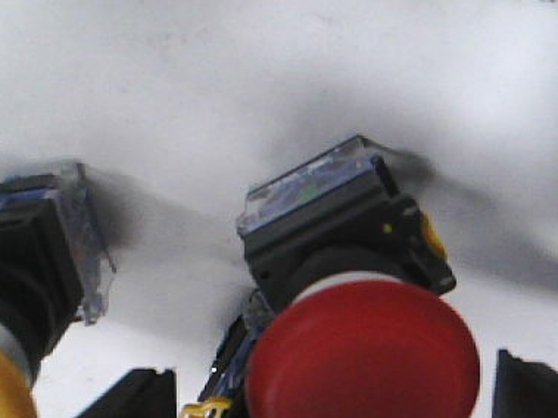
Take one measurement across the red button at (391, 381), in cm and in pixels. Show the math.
Real size ≈ 3.8 cm
Opposite edges: (248, 381), (479, 381)
Apparent size = 479 − 248 = 231 px
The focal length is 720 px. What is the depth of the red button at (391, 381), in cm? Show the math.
Depth = focal length × real size ÷ apparent size = 720 × 3.8 ÷ 231 = 11.8 cm
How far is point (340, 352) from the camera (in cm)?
11.2
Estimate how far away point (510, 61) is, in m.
0.173
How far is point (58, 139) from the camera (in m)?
0.172
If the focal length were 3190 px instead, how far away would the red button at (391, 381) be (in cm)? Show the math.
Depth = focal length × real size ÷ apparent size = 3190 × 3.8 ÷ 231 = 52.5 cm
